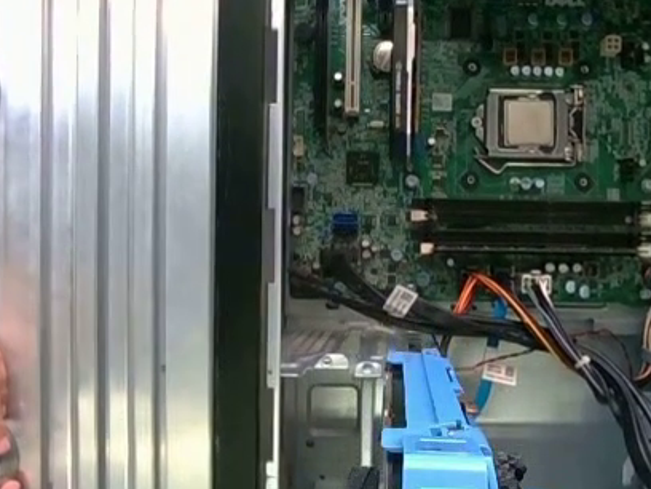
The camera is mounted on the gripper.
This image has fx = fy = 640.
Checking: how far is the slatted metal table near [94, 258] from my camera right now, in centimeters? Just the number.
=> 45.7
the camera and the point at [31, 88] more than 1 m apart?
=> no
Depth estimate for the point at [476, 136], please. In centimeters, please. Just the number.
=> 40.8
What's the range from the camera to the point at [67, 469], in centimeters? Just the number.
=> 46.0
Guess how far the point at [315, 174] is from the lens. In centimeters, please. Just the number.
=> 41.8
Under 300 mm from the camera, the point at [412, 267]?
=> no
